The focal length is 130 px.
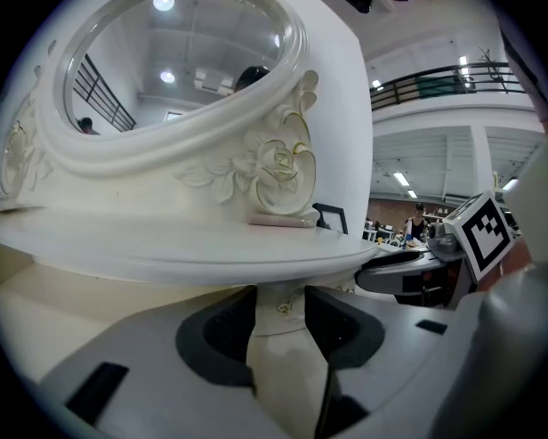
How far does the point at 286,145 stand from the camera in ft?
0.673

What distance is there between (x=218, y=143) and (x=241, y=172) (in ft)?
0.160

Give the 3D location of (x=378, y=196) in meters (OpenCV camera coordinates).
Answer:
(3.727, -0.840, 4.027)

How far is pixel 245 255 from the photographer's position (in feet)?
0.259

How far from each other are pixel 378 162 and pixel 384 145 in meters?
0.983

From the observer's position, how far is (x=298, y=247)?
0.357 ft

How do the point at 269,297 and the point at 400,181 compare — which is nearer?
the point at 269,297

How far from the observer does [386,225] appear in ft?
13.193

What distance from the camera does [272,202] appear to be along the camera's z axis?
209mm

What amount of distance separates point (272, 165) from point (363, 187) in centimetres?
39.7

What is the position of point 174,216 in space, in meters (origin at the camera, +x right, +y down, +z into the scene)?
(-0.125, -0.004, 0.148)

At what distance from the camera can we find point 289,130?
201mm

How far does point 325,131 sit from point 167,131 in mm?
333

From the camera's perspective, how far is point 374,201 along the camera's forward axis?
4311mm

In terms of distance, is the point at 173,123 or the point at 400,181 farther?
the point at 400,181

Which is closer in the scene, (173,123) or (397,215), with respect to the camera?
(173,123)

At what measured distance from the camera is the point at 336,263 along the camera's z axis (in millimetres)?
109

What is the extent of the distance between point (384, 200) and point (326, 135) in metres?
5.398

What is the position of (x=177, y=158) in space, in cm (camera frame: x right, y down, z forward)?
(-11.5, -7.2, 13.4)

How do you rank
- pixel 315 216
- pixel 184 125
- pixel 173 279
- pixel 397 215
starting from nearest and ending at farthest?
pixel 173 279, pixel 184 125, pixel 315 216, pixel 397 215

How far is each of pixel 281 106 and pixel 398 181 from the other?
513.8cm

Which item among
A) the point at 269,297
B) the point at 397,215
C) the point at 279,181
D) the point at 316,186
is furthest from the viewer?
the point at 397,215

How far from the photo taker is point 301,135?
0.699ft
